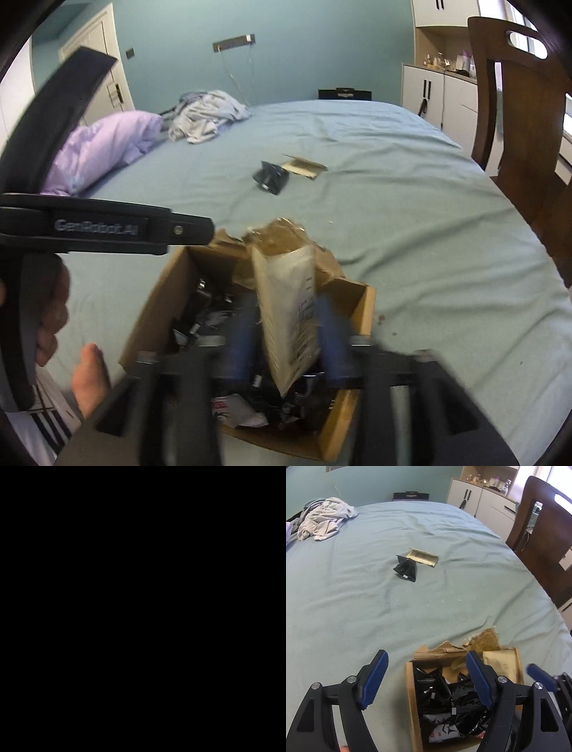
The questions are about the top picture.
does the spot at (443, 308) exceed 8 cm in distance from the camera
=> yes
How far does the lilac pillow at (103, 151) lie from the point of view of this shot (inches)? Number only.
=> 19.7
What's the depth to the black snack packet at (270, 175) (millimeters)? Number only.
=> 349
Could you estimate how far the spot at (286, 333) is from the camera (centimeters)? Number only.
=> 10.7
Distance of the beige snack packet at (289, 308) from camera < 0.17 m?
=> yes
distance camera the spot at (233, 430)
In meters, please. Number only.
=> 0.126
